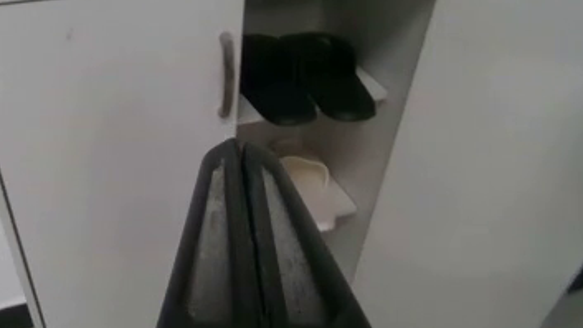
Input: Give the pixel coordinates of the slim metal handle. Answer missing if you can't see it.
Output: (228, 74)
